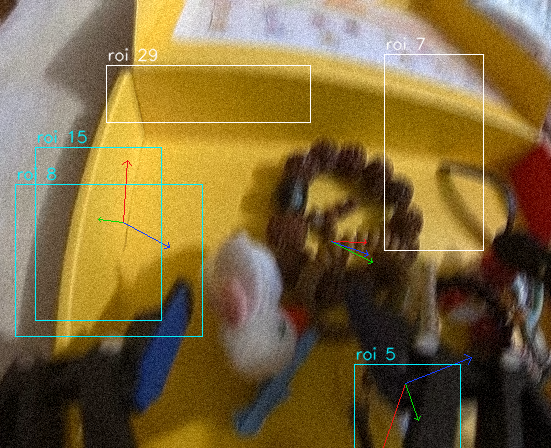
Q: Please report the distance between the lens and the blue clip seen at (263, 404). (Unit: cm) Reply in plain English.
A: Roughly 11.9cm.
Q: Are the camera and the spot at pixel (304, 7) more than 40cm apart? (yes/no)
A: No.
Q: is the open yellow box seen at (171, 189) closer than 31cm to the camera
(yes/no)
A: Yes.
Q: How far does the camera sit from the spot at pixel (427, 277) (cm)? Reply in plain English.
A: Around 14.1cm.
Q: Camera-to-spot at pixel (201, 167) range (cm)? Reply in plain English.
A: 17.4cm, roughly.
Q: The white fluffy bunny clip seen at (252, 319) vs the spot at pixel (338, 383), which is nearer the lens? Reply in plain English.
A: The closer one is the white fluffy bunny clip seen at (252, 319).
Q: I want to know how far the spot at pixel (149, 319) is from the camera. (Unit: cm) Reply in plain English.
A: About 9.0cm from the camera.
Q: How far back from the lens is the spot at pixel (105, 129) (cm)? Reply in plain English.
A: Roughly 11.2cm from the viewpoint.
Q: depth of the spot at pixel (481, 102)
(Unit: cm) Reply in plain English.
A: Maybe 19.0cm.
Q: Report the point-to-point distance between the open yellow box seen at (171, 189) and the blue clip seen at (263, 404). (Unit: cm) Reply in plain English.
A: I get 12.0cm.
